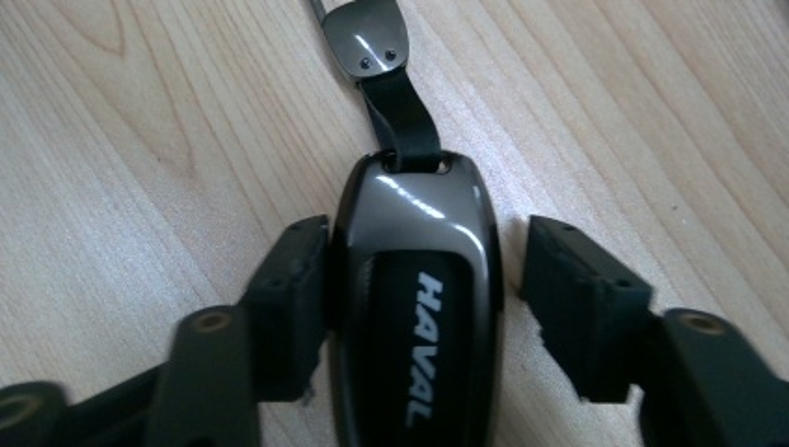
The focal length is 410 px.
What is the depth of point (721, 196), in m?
0.108
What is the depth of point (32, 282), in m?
0.109
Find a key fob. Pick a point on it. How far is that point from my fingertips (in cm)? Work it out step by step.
Where the fingertips would meet: at (425, 246), depth ≈ 11.2 cm
Key fob: at (415, 343), depth ≈ 7.7 cm
Forward = object depth − fingertip depth = 7.7 − 11.2 = -3.5 cm
Right of the fingertips ≈ -0.5 cm
Down from the fingertips ≈ 1.6 cm
Total distance = √(forward² + right² + down²) = √((-3.5)² + (-0.5)² + 1.6²) = 3.9 cm
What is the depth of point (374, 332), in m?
0.077
